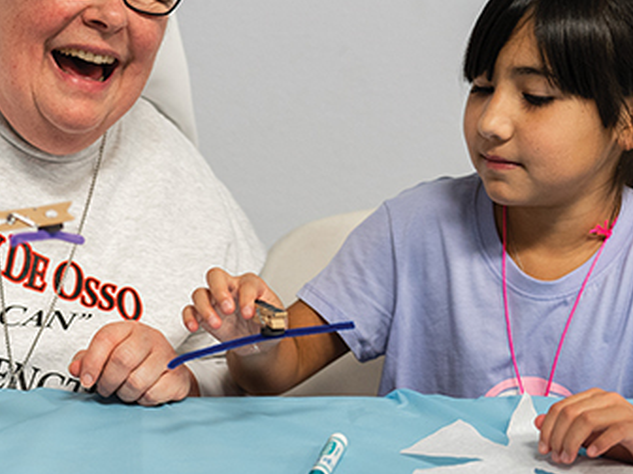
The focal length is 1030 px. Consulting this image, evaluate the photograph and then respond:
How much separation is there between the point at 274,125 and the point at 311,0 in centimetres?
30

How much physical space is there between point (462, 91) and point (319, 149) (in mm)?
361

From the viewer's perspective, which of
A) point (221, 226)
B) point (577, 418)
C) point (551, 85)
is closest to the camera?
point (577, 418)

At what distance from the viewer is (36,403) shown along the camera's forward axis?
1191mm

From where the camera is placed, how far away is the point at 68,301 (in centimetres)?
153

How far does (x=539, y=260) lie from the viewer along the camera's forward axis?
1685 millimetres

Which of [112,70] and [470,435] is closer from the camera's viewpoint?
[470,435]

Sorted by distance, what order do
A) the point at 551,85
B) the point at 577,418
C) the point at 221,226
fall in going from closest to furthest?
1. the point at 577,418
2. the point at 551,85
3. the point at 221,226

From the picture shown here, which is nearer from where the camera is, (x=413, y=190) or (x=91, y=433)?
(x=91, y=433)

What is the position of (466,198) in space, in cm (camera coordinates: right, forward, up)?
(23, 174, 6)

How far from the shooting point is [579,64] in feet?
4.92

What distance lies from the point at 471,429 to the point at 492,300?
20.4 inches

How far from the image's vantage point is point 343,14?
242 centimetres

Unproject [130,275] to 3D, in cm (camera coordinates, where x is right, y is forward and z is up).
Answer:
(-29, 161, -6)

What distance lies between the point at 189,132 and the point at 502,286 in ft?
2.12

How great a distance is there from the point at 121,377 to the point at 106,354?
3 centimetres

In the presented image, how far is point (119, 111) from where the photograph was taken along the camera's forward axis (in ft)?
5.32

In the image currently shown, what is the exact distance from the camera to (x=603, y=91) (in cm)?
152

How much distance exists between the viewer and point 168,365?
1.25 meters

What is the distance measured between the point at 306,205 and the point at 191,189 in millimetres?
773

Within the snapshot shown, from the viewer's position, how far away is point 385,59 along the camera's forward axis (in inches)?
97.6

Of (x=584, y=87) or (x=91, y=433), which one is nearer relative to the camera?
(x=91, y=433)

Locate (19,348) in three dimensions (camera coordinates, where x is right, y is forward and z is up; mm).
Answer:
(-436, 1477, -167)
